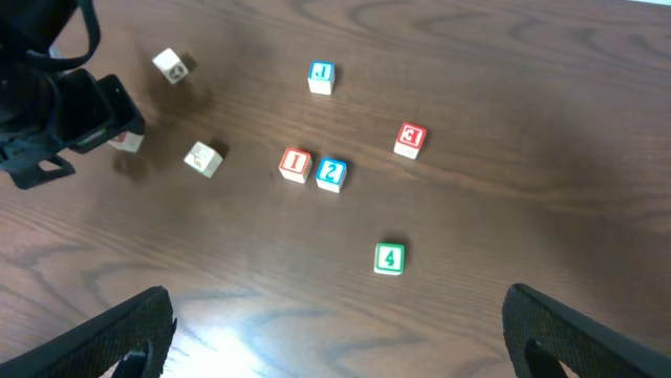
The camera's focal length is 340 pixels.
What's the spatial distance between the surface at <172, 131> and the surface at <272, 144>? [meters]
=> It's about 0.144 meters.
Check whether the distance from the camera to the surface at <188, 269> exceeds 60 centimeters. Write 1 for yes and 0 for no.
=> 0
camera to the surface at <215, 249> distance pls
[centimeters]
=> Looks like 41.7 centimeters.
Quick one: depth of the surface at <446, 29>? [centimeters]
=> The depth is 50.3 centimeters.
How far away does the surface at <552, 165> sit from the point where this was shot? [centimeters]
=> 42.7 centimeters from the camera.
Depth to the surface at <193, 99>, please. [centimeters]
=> I'd say 48.8 centimeters.
